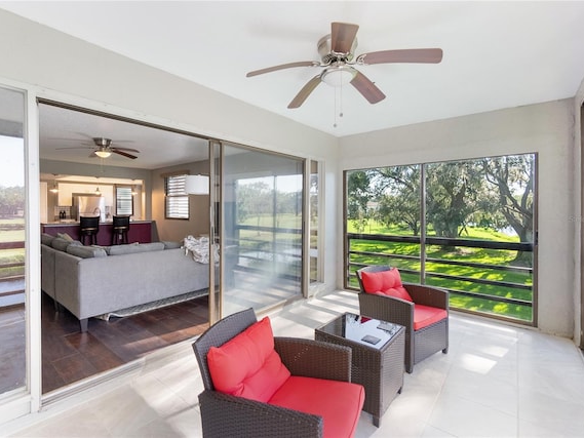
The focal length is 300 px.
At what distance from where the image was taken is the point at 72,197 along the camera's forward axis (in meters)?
8.38

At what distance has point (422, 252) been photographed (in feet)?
14.8

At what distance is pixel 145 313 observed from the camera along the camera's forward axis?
12.8 ft

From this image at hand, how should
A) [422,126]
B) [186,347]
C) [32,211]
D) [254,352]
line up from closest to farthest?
[254,352] < [32,211] < [186,347] < [422,126]

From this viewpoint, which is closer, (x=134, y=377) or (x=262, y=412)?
(x=262, y=412)

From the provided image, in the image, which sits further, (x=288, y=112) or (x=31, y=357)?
(x=288, y=112)

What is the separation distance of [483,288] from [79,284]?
502cm

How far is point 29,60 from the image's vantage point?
1913 mm

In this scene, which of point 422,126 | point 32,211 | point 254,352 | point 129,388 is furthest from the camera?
point 422,126

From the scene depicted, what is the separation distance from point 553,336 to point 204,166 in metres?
6.63

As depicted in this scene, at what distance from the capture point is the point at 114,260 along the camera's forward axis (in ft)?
11.5

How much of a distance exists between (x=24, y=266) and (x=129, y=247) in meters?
1.85

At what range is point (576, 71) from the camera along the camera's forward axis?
9.32 feet

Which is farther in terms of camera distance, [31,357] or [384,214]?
[384,214]

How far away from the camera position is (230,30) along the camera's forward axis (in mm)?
2134

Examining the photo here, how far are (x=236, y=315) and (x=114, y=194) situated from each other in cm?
872

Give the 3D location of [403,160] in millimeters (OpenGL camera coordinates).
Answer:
(1657, 873, -4541)

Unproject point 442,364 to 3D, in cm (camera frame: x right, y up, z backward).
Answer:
(137, -133, -280)

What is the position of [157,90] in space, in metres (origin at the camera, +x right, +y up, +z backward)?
(-1.23, 1.17, -2.65)

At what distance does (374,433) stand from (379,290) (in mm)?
1427

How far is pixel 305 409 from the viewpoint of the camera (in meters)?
1.49

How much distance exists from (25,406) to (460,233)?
4.86 m

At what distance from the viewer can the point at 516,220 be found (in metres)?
3.83
